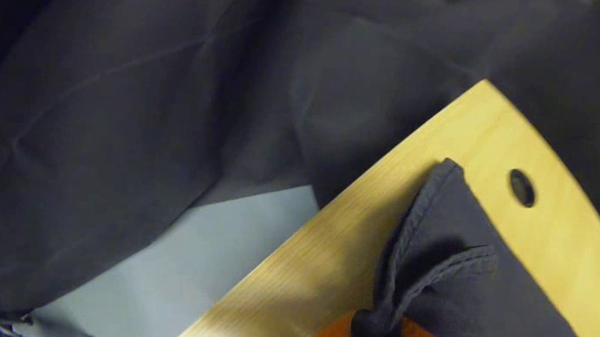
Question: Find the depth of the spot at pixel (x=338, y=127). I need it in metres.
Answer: about 0.662 m

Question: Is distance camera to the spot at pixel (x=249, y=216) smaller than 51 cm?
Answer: no

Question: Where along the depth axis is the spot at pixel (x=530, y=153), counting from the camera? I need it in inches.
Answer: about 11.3 in

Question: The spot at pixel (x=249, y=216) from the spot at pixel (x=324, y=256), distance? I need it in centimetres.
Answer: about 85.1 cm

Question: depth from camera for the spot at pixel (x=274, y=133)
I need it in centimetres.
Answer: about 76.0 cm

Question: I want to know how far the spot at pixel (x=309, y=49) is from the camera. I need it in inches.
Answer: about 21.5 in

